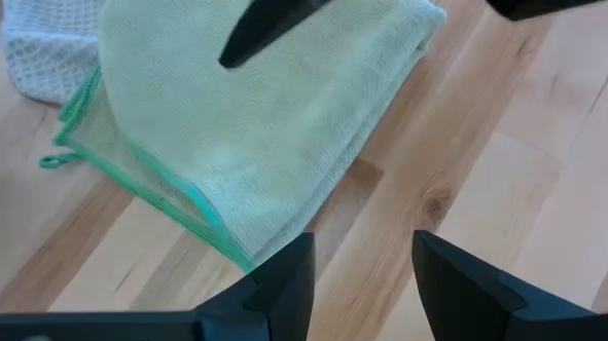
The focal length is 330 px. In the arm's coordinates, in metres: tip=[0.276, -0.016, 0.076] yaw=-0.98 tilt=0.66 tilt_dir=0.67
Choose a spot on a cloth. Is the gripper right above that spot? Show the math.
Cloth: at (47, 26)
Where the gripper would land: (359, 267)
Error right in the image ≈ -0.222 m
Error up in the image ≈ 0.172 m
Image right, in the arm's axes = (cos(yaw), sin(yaw)) = (cos(-0.98), sin(-0.98)) = (0.557, -0.830)
Image up, in the arm's axes = (-sin(yaw), cos(yaw)) = (0.830, 0.557)
Move = error right × image right + error up × image up = -0.222 × (0.557, -0.830) + 0.172 × (0.830, 0.557) = (0.019, 0.280) m
Target = tip + move = (0.276, -0.016) + (0.019, 0.280) = (0.295, 0.264) m
Length of the move = √(0.019² + 0.280²) = 0.281 m
Lined up (within 0.02 m)? 0.281 ≥ 0.02, so no
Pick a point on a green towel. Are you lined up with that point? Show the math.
Green towel: at (230, 144)
Where the gripper would land: (359, 267)
Error right in the image ≈ -0.082 m
Error up in the image ≈ 0.079 m
Image right, in the arm's axes = (cos(yaw), sin(yaw)) = (cos(-0.98), sin(-0.98)) = (0.557, -0.830)
Image up, in the arm's axes = (-sin(yaw), cos(yaw)) = (0.830, 0.557)
Move = error right × image right + error up × image up = -0.082 × (0.557, -0.830) + 0.079 × (0.830, 0.557) = (0.020, 0.112) m
Target = tip + move = (0.276, -0.016) + (0.020, 0.112) = (0.296, 0.096) m
Length of the move = √(0.020² + 0.112²) = 0.114 m
Lined up (within 0.02 m)? 0.114 ≥ 0.02, so no
